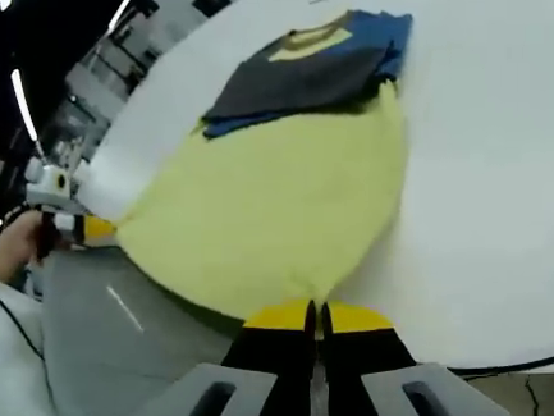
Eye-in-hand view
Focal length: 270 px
- The yellow cloth seen at 285,208 from the spot at pixel 215,216, distance? Report lengths in centimetres.
- 9.1 cm
- The spot at pixel 136,176 from the spot at pixel 361,109, distance? Report lengths in centimetres.
- 54.7 cm
- The spot at pixel 527,247 from the spot at pixel 449,232, distance? Report lengths in centimetres.
- 5.4 cm
- The spot at pixel 113,211 from the spot at pixel 325,179, distance? Report lengths in centimetres.
- 60.4 cm
- i need the depth for the yellow cloth seen at 285,208
Report lengths in centimetres.
- 21.7 cm
- Is the camera more than 10 cm away from the spot at pixel 361,109? Write 1 for yes and 0 for no.
- 1
- The spot at pixel 136,176 — depth? Report lengths in centimetres.
- 58.7 cm
